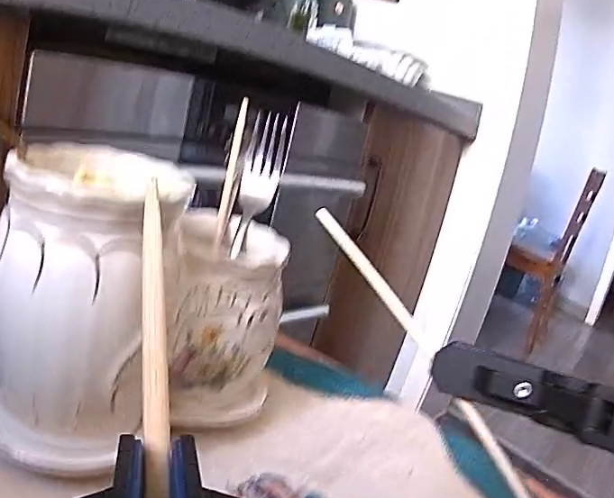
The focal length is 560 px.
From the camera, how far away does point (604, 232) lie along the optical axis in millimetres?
3386

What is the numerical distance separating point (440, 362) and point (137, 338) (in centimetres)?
12.6

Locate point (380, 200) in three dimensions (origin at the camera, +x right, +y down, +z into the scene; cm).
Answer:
(14.0, -9.1, 103.2)

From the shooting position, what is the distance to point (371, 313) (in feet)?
3.865

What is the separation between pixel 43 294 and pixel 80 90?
0.358 metres

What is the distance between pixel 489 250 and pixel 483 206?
127mm

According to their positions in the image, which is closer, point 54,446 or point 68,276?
point 68,276

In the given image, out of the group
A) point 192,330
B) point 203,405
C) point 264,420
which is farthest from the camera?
point 264,420

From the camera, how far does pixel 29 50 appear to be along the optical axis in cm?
45.3

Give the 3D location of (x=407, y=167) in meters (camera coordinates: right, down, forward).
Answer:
(0.203, -0.160, 1.079)

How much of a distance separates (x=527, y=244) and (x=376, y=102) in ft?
7.239

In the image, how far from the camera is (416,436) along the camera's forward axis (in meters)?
0.386

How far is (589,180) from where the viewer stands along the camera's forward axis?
2217mm

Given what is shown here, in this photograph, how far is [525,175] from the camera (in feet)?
4.534

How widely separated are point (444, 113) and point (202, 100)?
0.624 m

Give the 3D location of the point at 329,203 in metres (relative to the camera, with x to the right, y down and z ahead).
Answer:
(0.037, -0.073, 0.890)

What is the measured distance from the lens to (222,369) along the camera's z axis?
0.290m

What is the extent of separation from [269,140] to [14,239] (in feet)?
1.858

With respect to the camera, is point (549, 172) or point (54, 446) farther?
point (549, 172)

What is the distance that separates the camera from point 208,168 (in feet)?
2.023

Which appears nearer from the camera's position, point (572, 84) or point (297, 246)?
point (297, 246)

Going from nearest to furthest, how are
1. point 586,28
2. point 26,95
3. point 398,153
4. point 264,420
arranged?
point 264,420
point 26,95
point 398,153
point 586,28

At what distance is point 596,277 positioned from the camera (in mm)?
3449
